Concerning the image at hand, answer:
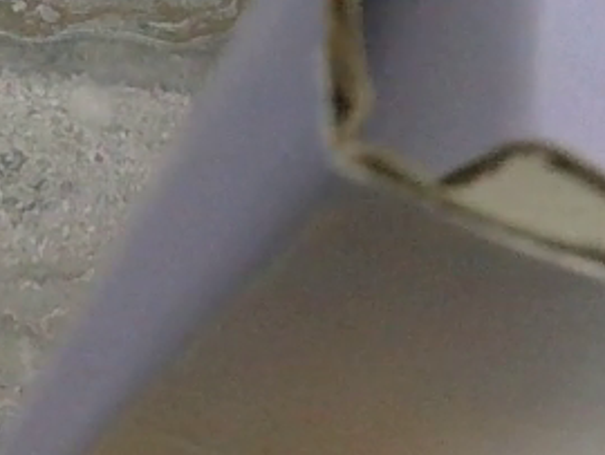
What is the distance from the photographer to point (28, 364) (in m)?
0.16

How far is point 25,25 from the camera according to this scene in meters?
0.21

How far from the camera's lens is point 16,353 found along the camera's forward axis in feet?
0.54

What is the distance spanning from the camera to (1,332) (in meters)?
0.16

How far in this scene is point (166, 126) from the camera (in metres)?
0.21

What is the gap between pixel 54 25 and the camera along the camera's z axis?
0.21 metres
